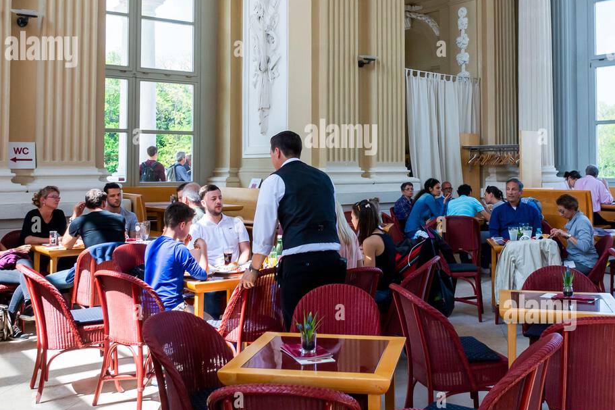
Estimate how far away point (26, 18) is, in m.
6.477
